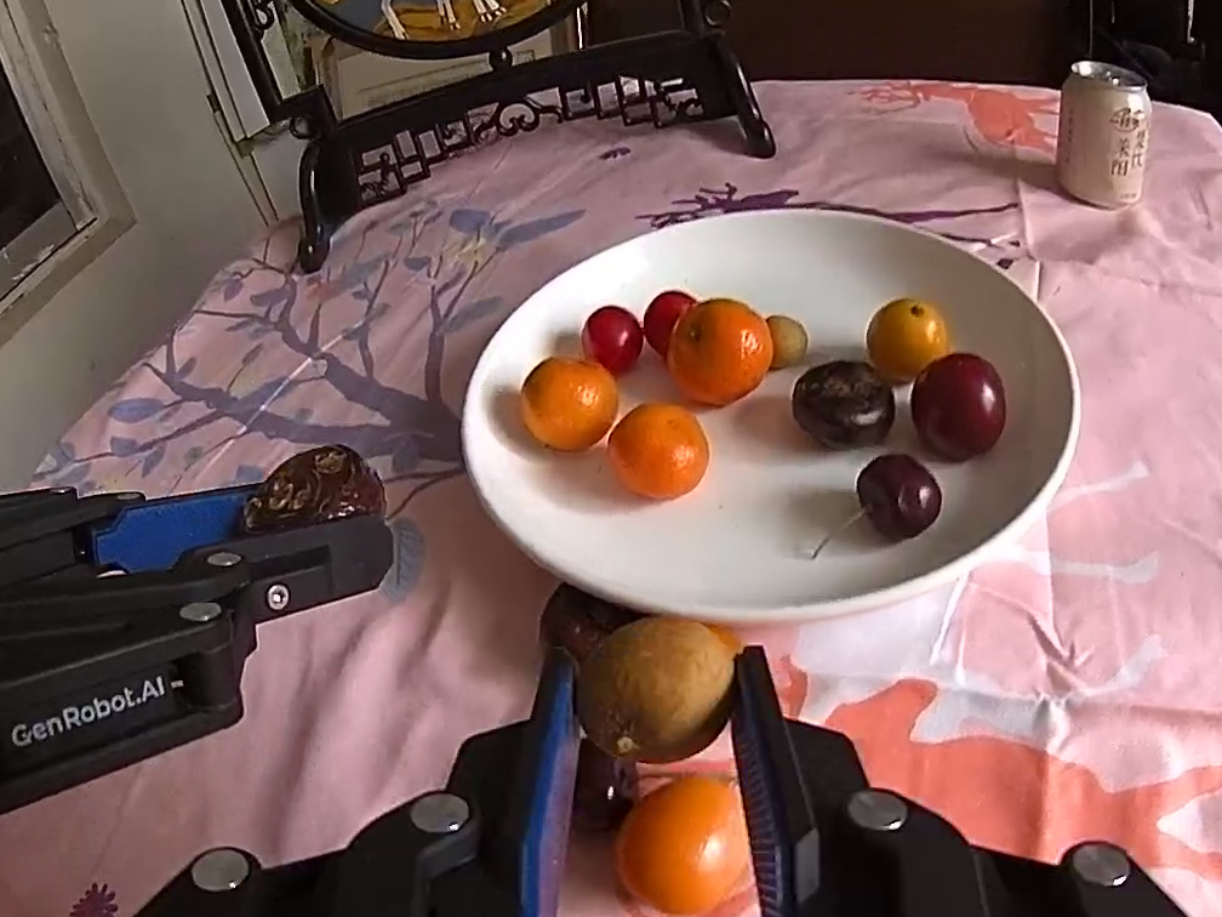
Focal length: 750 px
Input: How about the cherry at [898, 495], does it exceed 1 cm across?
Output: yes
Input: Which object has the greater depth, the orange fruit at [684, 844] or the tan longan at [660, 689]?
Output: the orange fruit
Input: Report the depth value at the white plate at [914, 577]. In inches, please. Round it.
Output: 8 in
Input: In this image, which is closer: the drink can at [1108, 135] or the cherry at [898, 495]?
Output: the cherry
